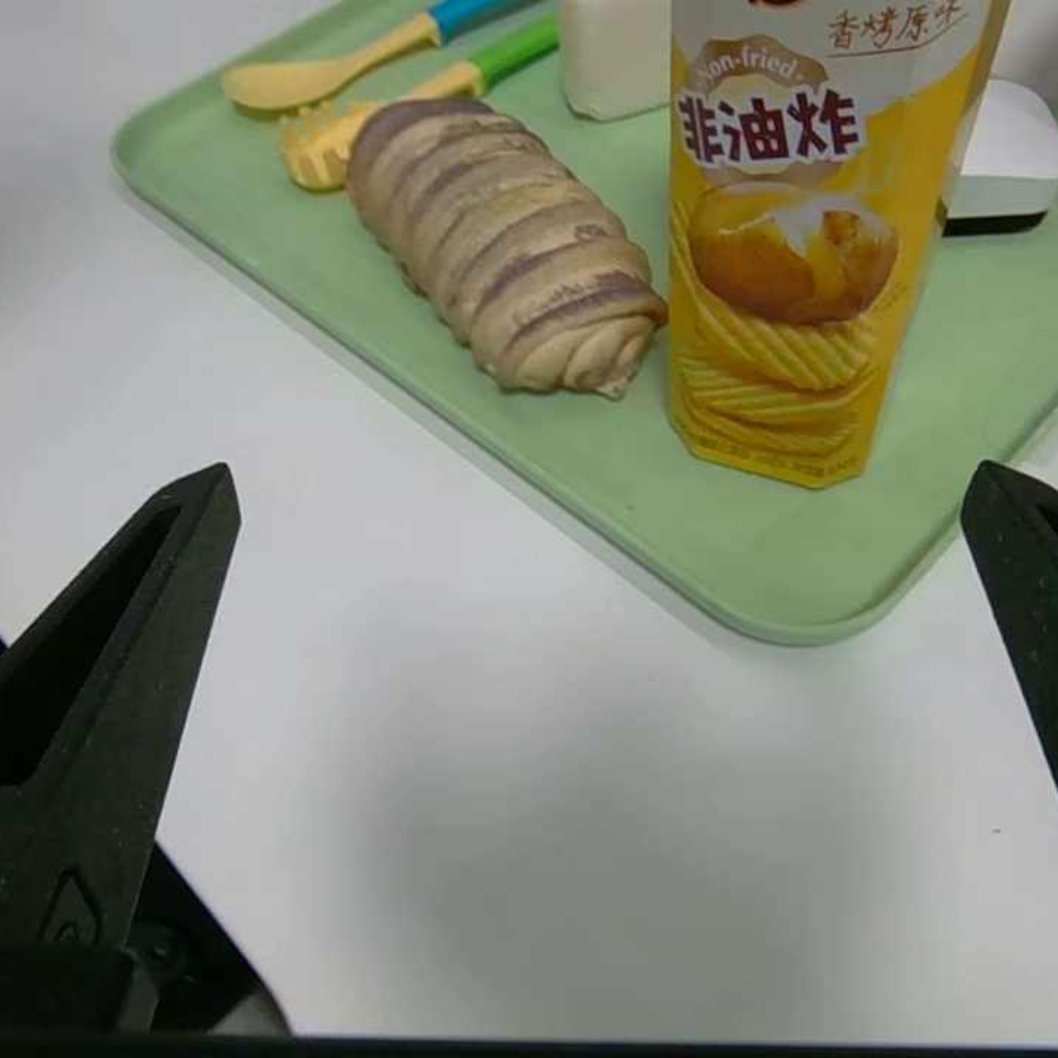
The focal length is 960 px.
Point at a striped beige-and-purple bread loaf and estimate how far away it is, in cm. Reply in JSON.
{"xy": [503, 237], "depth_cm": 30.2}
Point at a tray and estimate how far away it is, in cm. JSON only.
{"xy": [797, 560], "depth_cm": 27.4}
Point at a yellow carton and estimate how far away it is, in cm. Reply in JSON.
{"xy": [823, 85], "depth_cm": 18.5}
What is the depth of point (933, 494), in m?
0.28
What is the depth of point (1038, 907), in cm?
21.6
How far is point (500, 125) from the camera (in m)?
0.34
